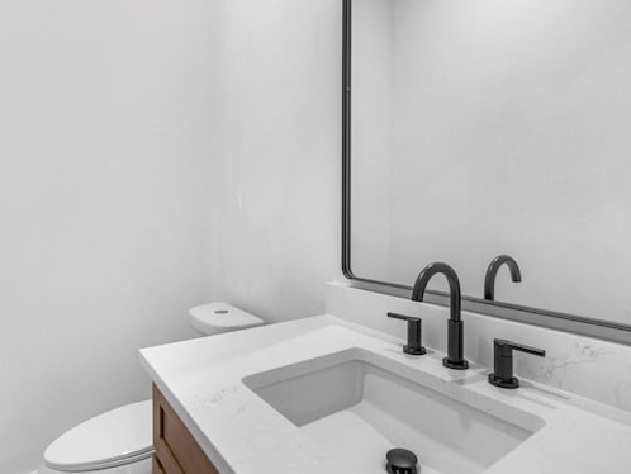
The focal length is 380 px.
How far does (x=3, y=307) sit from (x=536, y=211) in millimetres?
1764

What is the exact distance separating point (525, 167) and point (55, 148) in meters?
1.66

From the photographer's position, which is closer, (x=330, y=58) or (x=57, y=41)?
(x=330, y=58)

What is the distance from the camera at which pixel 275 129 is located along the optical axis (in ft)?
4.71

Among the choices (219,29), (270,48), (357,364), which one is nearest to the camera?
(357,364)

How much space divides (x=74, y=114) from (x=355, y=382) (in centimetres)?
152

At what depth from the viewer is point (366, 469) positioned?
0.67 meters

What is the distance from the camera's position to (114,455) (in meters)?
1.06

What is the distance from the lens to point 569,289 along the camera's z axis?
0.69 m

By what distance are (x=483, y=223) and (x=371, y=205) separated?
33cm

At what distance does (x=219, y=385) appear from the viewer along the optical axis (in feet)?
2.25

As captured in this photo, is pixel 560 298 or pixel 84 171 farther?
pixel 84 171

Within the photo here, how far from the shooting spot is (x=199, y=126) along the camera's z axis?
1.87m

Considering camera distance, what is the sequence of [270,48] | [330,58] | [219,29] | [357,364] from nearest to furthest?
[357,364] < [330,58] < [270,48] < [219,29]

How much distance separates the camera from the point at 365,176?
1.09m

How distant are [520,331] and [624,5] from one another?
568 millimetres

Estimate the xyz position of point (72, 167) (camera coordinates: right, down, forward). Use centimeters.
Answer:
(-101, -29, 153)

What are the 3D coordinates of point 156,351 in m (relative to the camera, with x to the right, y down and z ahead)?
(-0.36, 0.26, 0.84)

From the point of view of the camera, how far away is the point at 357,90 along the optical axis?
3.65 ft

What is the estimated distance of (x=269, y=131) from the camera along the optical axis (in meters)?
1.47

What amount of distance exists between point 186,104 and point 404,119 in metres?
1.27

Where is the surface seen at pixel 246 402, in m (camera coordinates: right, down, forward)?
(-0.11, 0.27, 0.63)
